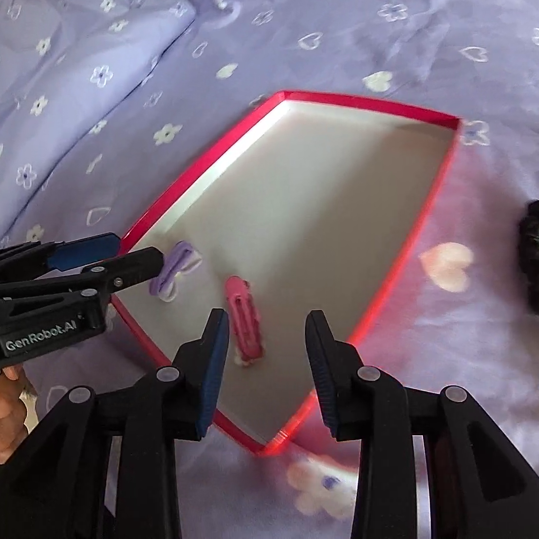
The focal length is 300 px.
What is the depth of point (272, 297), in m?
0.200
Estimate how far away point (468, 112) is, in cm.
23.5
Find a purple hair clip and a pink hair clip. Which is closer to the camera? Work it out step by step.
Purple hair clip: pixel (175, 271), depth ≈ 22.8 cm
Pink hair clip: pixel (244, 325), depth ≈ 18.2 cm
Comparison: 18.2 < 22.8
Closer: pink hair clip
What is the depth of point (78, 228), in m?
0.339
